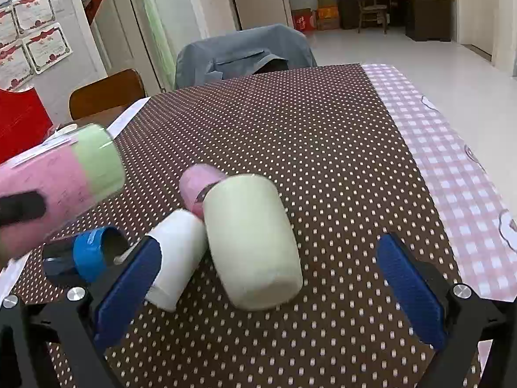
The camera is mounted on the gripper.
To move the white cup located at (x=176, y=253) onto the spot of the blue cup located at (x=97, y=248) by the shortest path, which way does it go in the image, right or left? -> Left
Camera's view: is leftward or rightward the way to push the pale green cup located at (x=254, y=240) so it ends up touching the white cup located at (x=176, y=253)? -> Leftward
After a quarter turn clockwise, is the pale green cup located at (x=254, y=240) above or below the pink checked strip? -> Above
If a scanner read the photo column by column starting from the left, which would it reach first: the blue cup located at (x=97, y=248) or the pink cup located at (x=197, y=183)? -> The blue cup
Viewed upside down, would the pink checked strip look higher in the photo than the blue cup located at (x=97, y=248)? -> No
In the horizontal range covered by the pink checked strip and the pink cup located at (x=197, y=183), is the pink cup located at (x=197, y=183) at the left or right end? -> Left
